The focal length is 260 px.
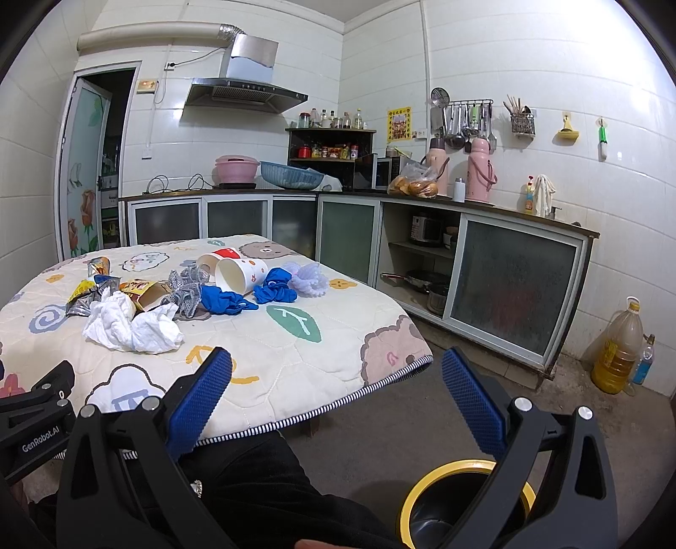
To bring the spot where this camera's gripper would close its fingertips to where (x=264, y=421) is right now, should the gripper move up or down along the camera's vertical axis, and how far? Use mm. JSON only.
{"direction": "down", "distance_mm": 116}

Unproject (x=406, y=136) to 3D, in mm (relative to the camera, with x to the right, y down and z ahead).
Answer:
(559, -1123, 1837)

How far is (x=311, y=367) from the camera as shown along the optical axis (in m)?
0.30

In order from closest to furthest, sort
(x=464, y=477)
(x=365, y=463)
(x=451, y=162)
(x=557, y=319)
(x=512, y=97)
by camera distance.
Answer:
(x=464, y=477), (x=365, y=463), (x=557, y=319), (x=512, y=97), (x=451, y=162)

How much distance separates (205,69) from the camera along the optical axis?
4.858 ft

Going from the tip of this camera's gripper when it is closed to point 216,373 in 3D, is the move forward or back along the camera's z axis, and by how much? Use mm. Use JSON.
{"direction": "back", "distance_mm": 38}

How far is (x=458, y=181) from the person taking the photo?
3.956ft

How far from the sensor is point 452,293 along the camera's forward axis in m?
1.20

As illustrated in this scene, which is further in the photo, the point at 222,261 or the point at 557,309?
the point at 557,309

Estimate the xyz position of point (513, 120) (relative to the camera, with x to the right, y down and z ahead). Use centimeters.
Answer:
(106.8, -93.2, 109.1)

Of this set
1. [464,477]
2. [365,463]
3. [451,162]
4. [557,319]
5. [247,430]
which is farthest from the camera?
[451,162]

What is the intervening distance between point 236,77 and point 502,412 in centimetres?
220.9

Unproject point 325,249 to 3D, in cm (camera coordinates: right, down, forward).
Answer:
(-8.7, -19.1, 196.2)

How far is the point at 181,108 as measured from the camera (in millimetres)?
1511

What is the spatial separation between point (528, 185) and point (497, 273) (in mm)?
663

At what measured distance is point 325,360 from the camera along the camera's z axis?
0.32 m

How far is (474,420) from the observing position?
7.3 cm

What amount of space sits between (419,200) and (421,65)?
4.548 ft

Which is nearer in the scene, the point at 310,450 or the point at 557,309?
the point at 310,450

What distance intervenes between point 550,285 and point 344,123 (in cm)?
216.8

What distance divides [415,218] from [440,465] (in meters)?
1.37

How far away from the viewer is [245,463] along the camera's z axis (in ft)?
0.64

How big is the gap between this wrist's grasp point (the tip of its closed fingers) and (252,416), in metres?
0.17

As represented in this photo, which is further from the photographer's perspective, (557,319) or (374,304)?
(557,319)

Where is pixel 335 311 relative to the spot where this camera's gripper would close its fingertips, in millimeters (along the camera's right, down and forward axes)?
(-4, 20, 279)

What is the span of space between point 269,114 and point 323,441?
96.97 inches

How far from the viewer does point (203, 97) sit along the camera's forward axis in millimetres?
1537
